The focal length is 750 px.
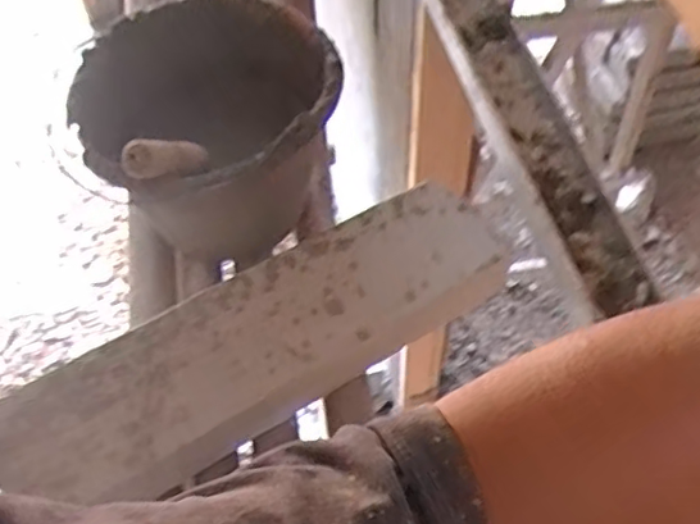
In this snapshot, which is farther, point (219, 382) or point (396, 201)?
point (396, 201)

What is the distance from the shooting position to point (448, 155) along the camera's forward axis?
1.480 meters

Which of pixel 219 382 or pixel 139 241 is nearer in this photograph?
pixel 219 382

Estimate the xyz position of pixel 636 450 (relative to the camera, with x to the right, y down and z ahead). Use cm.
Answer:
(9.1, 6.0, 23.5)

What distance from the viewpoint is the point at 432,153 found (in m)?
1.494

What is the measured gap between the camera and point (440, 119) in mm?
1403

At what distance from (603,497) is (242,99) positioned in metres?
0.803

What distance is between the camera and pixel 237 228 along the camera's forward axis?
89.6cm

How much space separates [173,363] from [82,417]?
9.5 centimetres

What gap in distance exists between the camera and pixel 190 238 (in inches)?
35.27

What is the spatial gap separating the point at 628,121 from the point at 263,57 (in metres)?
1.611

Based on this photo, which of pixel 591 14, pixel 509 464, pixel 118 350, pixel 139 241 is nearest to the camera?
pixel 509 464

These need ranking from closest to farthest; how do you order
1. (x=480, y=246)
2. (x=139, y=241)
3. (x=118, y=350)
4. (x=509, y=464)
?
(x=509, y=464)
(x=118, y=350)
(x=480, y=246)
(x=139, y=241)

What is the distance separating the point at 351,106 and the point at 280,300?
1.269 metres

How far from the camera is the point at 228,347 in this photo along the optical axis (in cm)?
73.4

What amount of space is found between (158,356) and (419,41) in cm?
75.9

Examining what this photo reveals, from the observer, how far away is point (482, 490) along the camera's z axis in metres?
0.249

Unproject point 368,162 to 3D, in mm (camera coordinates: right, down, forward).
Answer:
(50, -269, 2033)

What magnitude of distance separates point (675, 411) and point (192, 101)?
2.660ft

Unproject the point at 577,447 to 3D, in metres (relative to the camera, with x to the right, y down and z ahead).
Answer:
(0.073, 0.060, 0.239)

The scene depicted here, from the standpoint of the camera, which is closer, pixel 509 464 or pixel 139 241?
pixel 509 464

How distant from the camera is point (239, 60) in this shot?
2.999ft

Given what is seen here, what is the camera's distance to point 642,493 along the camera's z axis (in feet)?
0.786
